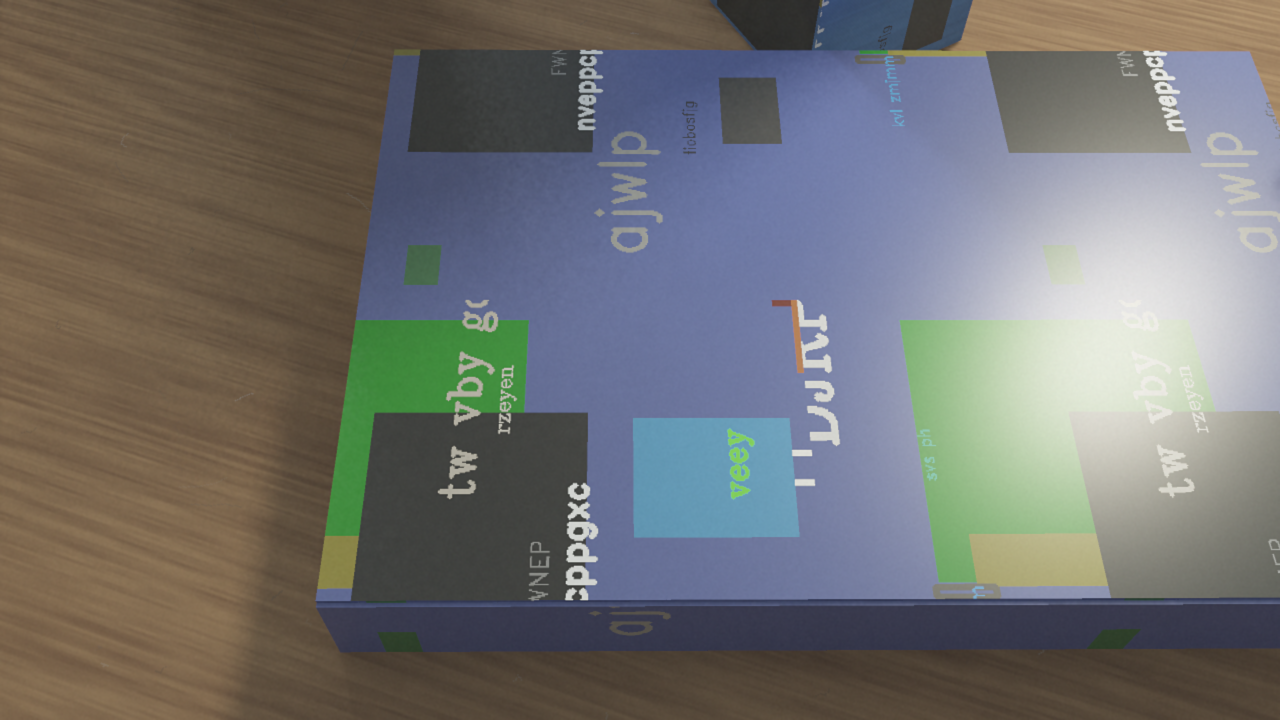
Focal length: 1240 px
### Along the viewing direction, how far away is the book at (814, 355)? Tell me briefly.
Roughly 11.5 inches from the viewpoint.

### does point (151, 109) sit closer to the lens than point (616, 201) does
Answer yes or no.
No

### What's the range from the camera to point (1138, 643)? Answer in a sentence.
It's roughly 10.9 inches from the lens.

